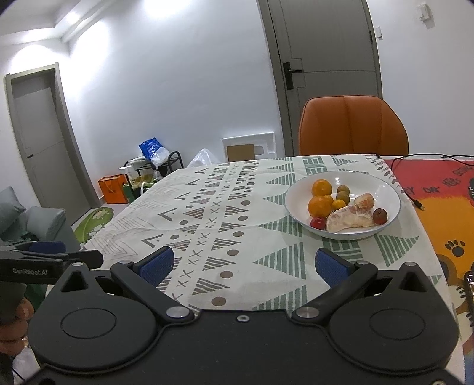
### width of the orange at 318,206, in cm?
3.9 cm

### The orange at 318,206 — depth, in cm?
34.2 cm

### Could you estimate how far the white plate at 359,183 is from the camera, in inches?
15.5 in

